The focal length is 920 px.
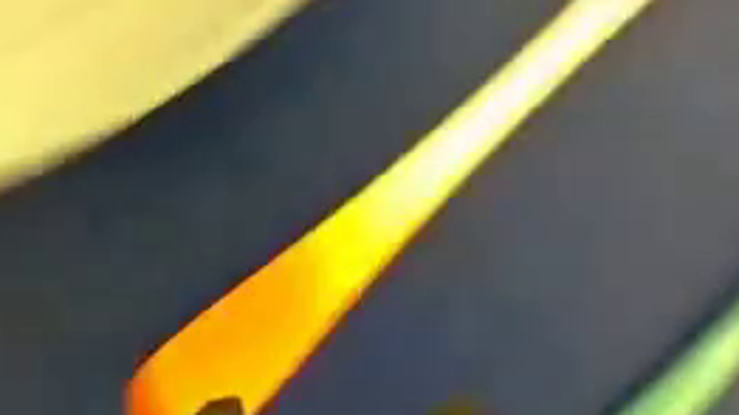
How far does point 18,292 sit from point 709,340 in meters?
0.122

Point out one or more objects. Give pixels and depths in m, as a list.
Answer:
- orange-handled fork (325, 286): 0.160 m
- blue-handled spoon (720, 357): 0.166 m

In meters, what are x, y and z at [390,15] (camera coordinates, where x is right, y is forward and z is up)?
(0.003, 0.172, 0.034)

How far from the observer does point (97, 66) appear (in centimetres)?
15.2

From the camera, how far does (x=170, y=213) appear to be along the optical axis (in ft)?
0.539

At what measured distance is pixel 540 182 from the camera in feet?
0.552

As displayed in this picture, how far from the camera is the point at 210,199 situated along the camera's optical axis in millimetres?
165

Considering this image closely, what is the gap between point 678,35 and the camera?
6.78 inches

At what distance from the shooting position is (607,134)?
170 mm

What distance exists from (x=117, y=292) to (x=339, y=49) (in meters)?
0.059

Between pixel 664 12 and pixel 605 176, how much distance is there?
31 millimetres

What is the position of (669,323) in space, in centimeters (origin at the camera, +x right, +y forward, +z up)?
(5.1, 16.3, -2.0)

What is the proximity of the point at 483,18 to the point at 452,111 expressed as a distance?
0.70 inches

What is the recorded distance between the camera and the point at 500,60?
0.172 m

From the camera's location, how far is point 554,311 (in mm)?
163
